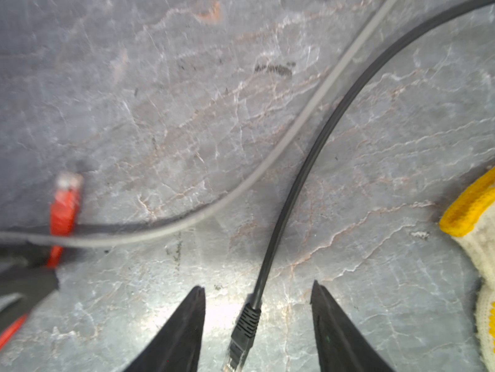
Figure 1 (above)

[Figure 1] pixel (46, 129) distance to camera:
165 mm.
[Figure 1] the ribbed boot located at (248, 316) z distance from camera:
145 mm.
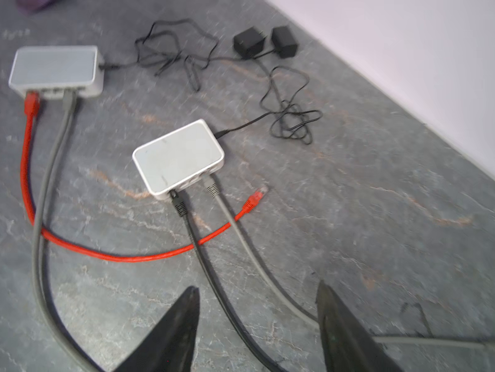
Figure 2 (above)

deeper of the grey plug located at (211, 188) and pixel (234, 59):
Pixel (234, 59).
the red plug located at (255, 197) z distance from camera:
285 mm.
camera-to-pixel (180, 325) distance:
84 mm.
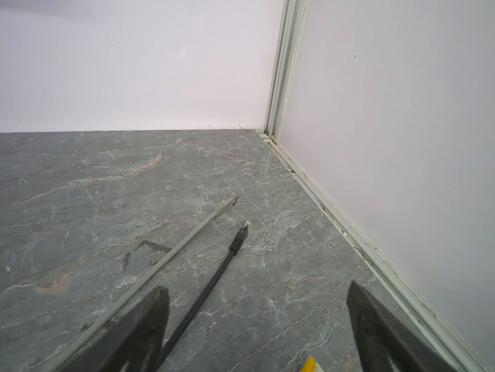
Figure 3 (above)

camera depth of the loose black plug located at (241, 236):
241 mm.
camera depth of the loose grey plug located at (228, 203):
284 mm.
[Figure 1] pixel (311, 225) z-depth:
141 mm.
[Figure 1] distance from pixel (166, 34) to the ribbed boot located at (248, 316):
197 mm.
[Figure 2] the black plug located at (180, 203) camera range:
270 mm.
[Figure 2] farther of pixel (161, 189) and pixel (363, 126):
Pixel (363, 126).
